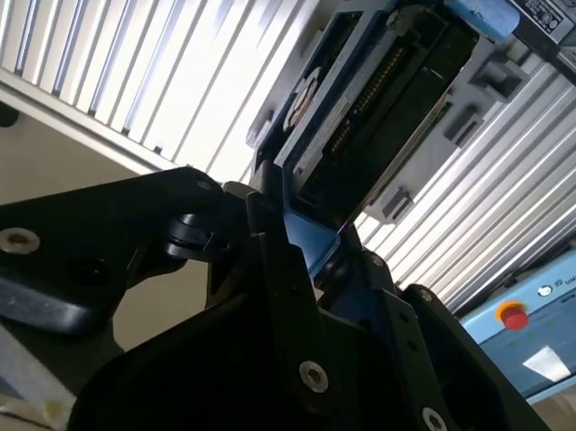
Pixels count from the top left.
Measured in 3D, the distance from the point at (x=403, y=37) to the point at (x=528, y=249) is 0.468 m.
In this image, the depth of the point at (x=403, y=37) is roughly 0.113 m.
The distance between the lens and the point at (x=558, y=324) is 0.488 m.
Relative to the camera, the point at (x=549, y=379) sits at a depth of 0.537 m.
Measured from the camera, the farther of the point at (x=528, y=249) and the point at (x=359, y=184) is the point at (x=528, y=249).
The image puts the point at (x=207, y=99) at a depth of 0.396 m.
The point at (x=549, y=379) and the point at (x=359, y=184) are 0.601 m apart.
The point at (x=207, y=99) and the point at (x=558, y=324) are 0.532 m apart.
